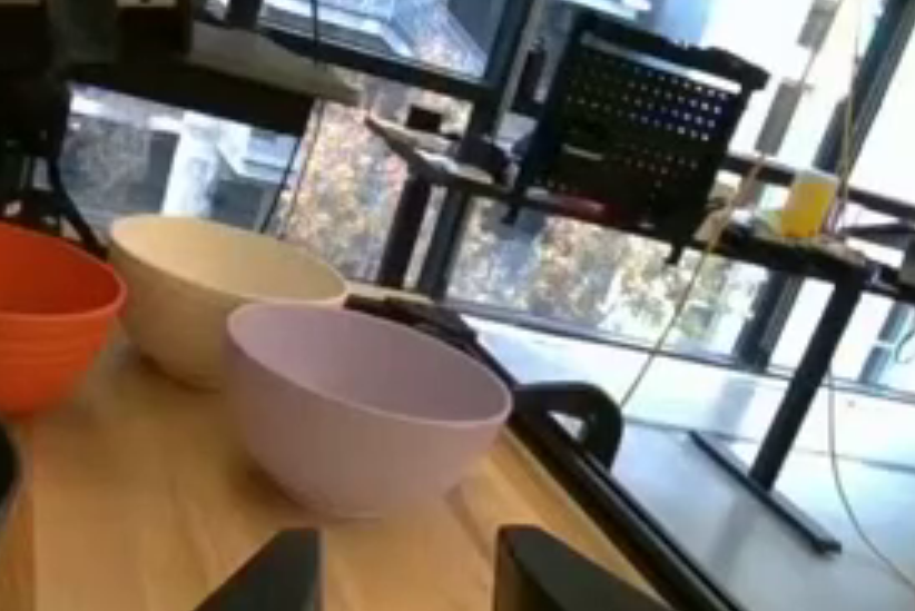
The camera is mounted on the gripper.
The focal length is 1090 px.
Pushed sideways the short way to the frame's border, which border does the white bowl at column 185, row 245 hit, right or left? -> left
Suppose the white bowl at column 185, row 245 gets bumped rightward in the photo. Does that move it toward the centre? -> yes
